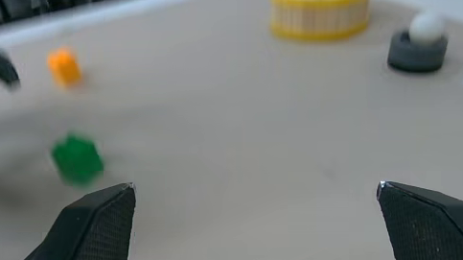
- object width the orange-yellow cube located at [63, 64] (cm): 3.7
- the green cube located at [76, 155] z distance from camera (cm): 34.2
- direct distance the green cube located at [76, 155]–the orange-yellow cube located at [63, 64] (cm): 23.6
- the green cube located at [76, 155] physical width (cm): 4.0
